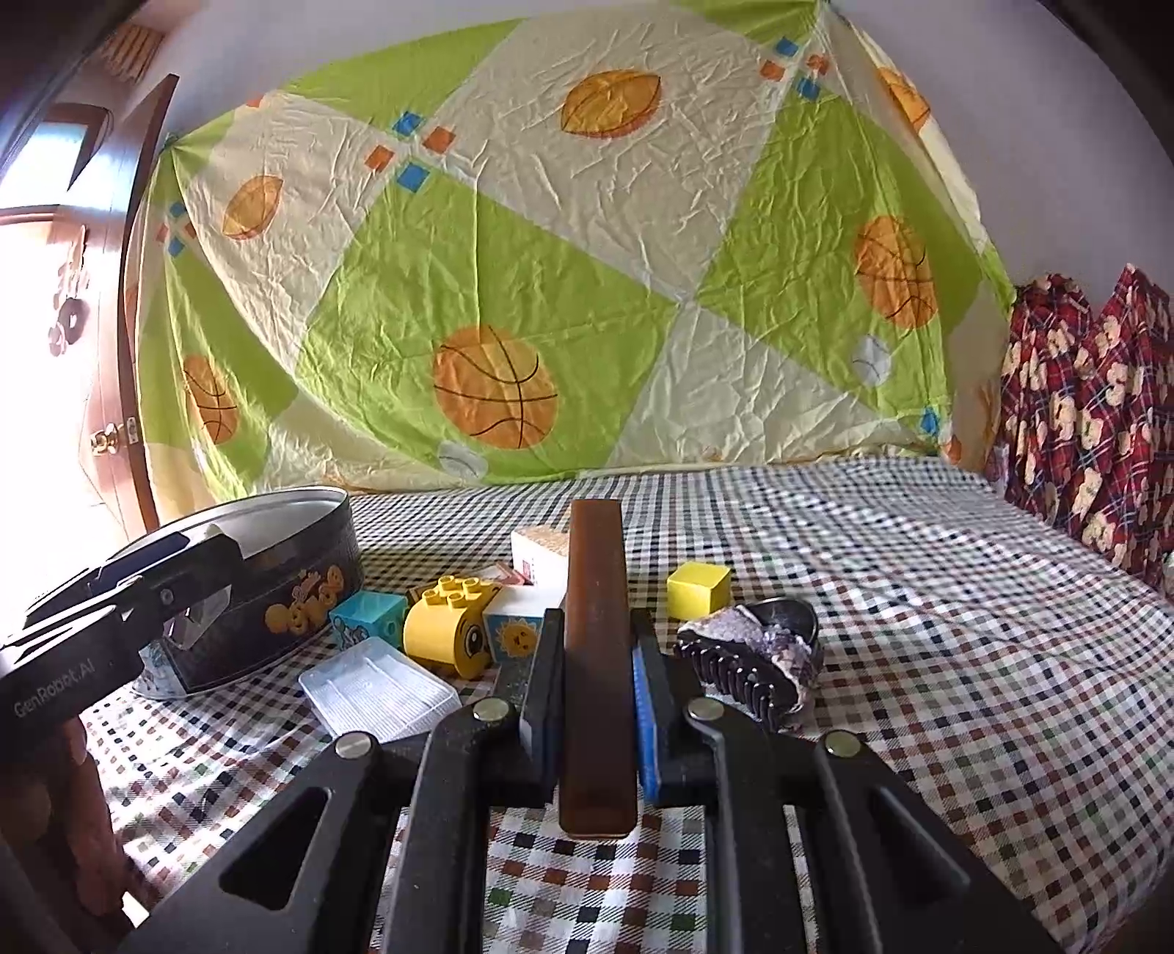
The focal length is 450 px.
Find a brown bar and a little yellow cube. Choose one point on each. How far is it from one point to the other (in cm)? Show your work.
Brown bar: at (596, 789), depth ≈ 7.7 cm
Little yellow cube: at (698, 588), depth ≈ 23.8 cm
Offset in the image plane ≈ 5.8 cm
Depth offset = 23.8 - 7.7 = 16.1 cm
Total distance = sqrt(offset in the image plane^2 + depth offset^2) = sqrt(5.8^2 + 16.1^2) = 17.1 cm
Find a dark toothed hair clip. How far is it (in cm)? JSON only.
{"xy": [760, 654], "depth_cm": 17.1}
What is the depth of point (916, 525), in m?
0.32
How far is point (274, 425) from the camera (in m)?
0.56
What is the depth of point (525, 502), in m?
0.50
